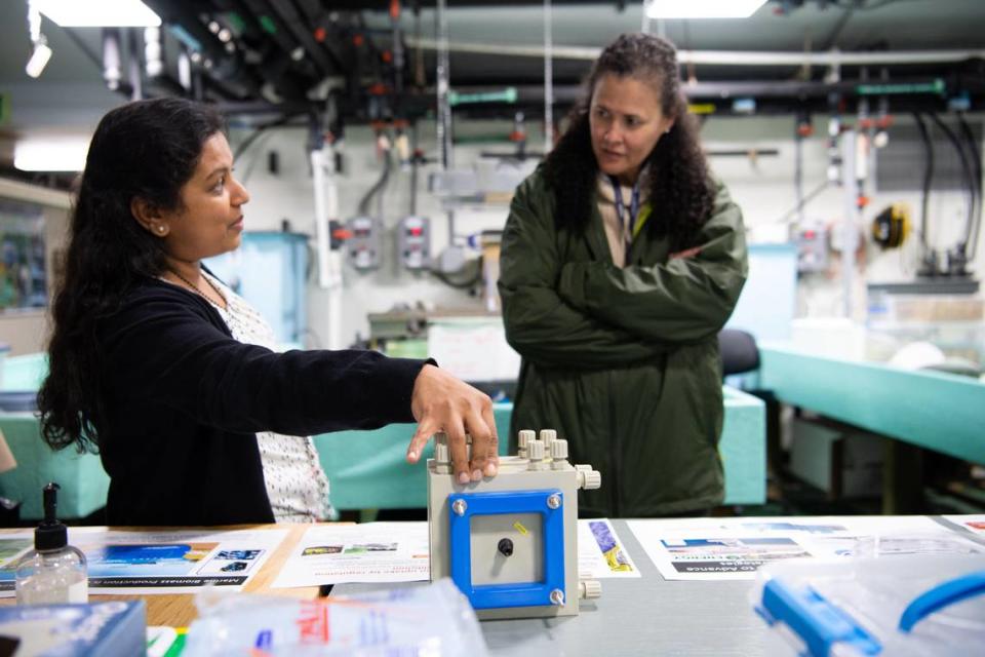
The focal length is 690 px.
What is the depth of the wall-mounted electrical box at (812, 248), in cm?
491.0
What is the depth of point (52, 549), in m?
0.72
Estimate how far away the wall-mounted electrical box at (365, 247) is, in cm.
500.0
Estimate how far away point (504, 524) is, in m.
0.74
